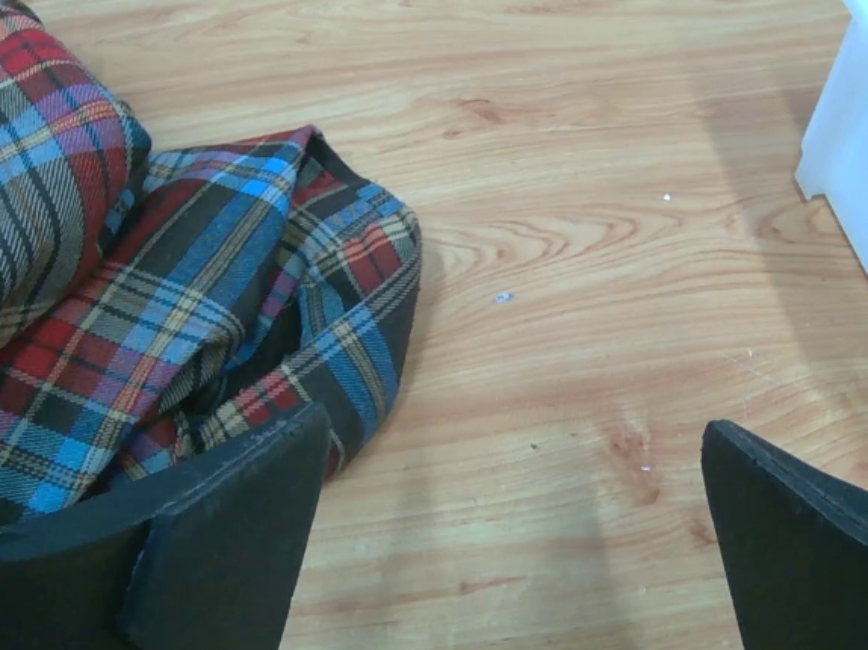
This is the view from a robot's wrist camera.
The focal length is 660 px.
If the plaid shirt at (130, 295) were knocked straight sideways toward the closer of the photo's left and right edges, which edge would it head for, right or left?

left

With pixel x increasing to the right, is the plaid shirt at (130, 295)'s x-coordinate minus the image centre's x positive or negative?

negative

